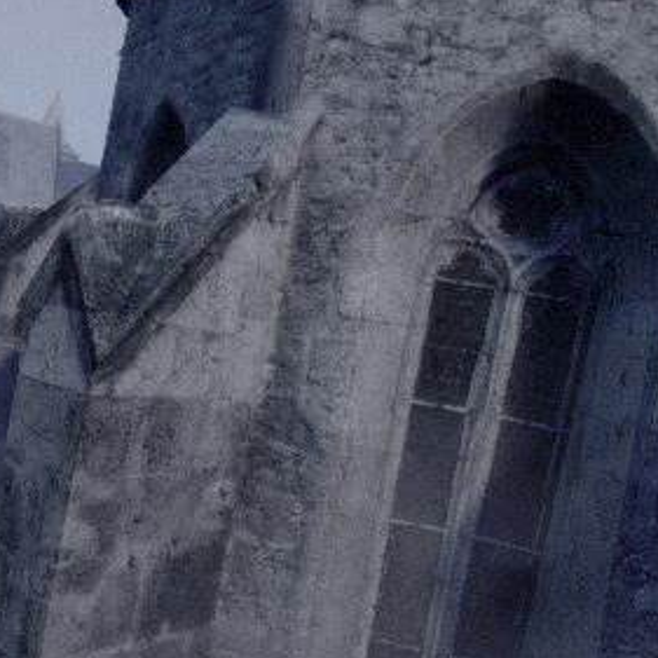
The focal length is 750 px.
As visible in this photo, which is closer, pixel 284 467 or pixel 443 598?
pixel 284 467

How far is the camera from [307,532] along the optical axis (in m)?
3.80

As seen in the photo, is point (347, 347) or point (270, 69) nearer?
point (347, 347)

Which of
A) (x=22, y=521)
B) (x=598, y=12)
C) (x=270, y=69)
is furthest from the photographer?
(x=270, y=69)

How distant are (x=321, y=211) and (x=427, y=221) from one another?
22.8 inches

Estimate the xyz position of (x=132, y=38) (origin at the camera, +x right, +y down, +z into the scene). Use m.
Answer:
(-1.58, -2.29, 5.80)

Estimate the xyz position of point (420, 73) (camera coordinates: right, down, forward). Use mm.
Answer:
(398, -1215, 3750)

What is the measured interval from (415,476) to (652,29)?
2365mm

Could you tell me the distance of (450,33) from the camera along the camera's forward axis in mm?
3742

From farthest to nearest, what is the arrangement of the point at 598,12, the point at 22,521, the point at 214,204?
1. the point at 598,12
2. the point at 214,204
3. the point at 22,521

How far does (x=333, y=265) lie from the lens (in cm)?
380

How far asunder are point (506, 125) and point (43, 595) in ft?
10.1

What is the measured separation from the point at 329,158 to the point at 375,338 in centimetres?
93

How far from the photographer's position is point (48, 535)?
9.80ft

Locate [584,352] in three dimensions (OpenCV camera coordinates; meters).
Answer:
(1.24, 0.12, 4.10)

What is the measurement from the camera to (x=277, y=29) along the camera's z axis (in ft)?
13.2

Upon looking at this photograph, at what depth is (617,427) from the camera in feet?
12.4

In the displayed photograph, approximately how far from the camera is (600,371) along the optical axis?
3961 millimetres

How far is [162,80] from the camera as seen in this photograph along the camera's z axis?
5.18 meters

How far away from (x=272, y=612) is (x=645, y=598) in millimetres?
1694

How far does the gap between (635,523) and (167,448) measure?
6.91ft

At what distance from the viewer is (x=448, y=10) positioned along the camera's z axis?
148 inches

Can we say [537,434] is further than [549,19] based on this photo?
Yes
